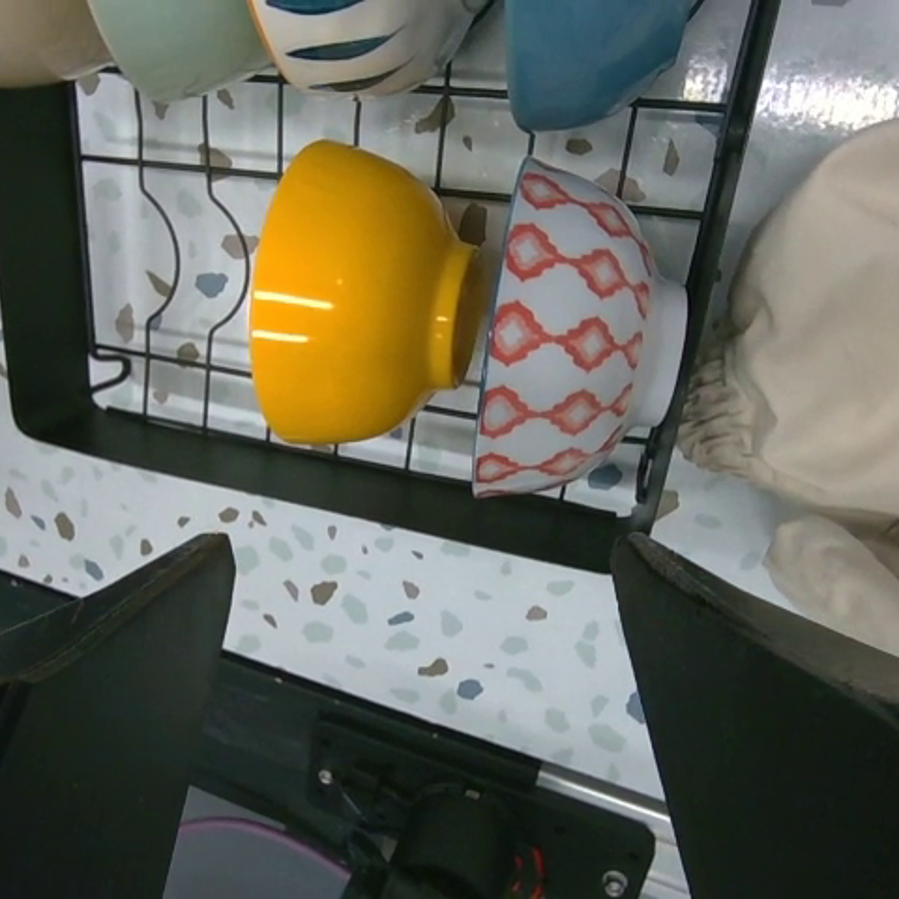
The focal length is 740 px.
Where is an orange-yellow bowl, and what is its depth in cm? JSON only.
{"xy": [368, 304], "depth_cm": 22.9}
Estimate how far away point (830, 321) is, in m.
0.224
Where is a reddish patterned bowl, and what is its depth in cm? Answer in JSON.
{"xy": [589, 326], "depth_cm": 20.5}
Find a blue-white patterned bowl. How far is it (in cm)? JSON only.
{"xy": [377, 47], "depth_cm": 21.6}
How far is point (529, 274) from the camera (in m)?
0.203
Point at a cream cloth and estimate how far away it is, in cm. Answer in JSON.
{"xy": [854, 392], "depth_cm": 23.2}
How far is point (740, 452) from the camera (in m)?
0.267
